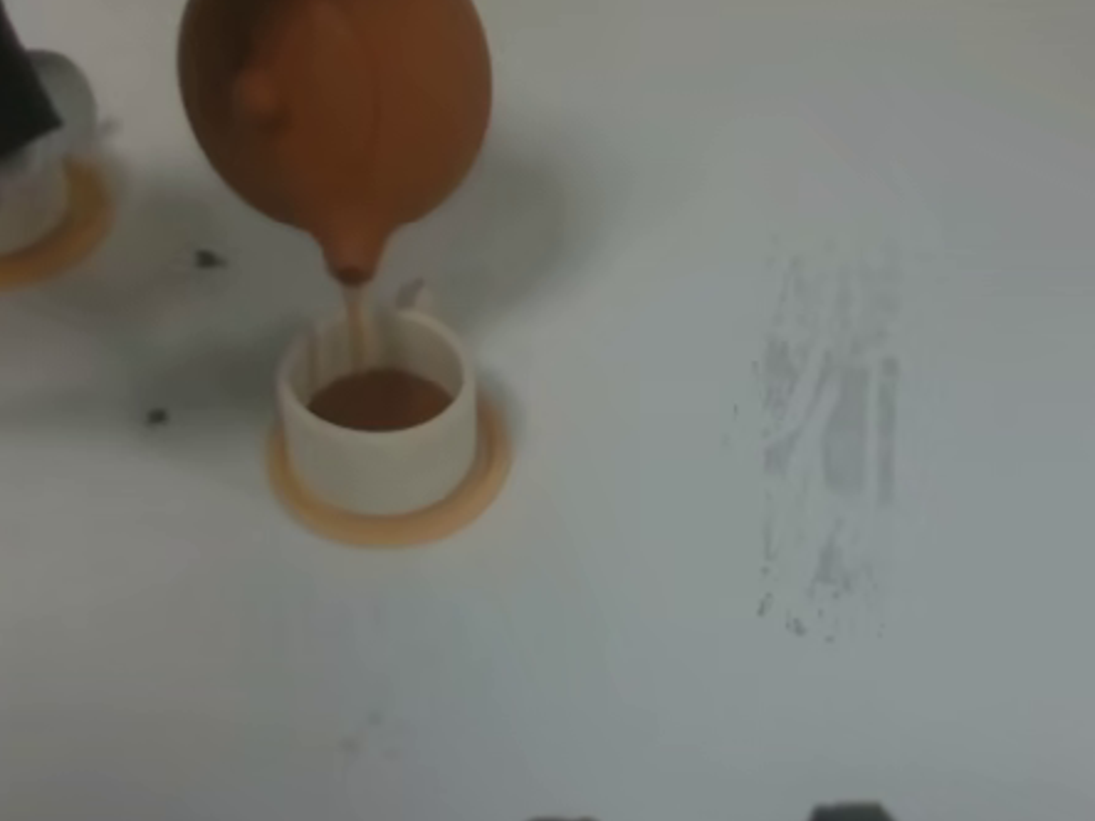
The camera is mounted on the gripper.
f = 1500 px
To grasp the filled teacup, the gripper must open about 56 millimetres.
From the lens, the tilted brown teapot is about 356 millimetres away.
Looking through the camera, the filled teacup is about 454 millimetres away.
